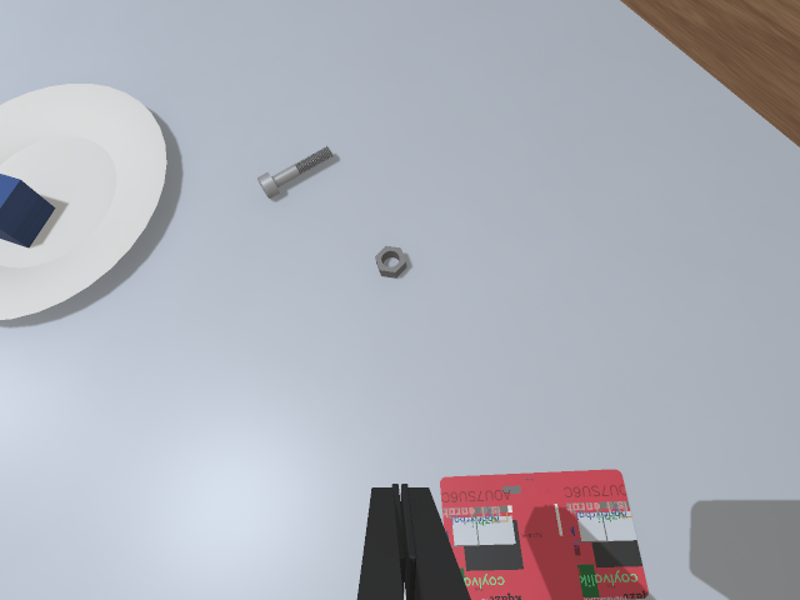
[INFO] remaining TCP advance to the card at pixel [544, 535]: 7.8 centimeters.
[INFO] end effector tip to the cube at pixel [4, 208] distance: 31.6 centimeters.
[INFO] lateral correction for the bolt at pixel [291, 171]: Left.
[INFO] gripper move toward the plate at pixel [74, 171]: 21.2 centimeters to the left, then 4.1 centimeters up, then 27.0 centimeters forward.
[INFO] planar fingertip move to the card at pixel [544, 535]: 7.6 centimeters to the right, then 9.5 centimeters down.
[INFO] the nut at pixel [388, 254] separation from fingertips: 19.0 centimeters.
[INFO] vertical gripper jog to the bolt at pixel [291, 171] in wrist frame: 4.7 centimeters up.
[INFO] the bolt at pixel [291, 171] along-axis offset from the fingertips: 23.4 centimeters.
